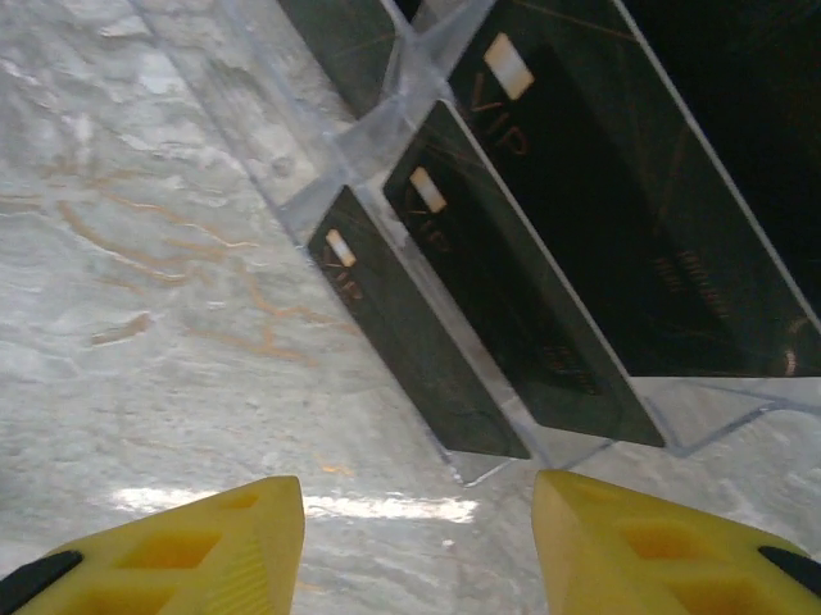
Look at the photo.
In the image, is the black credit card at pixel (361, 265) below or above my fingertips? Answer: above
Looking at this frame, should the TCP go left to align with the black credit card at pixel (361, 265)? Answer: yes
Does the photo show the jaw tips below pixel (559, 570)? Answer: no
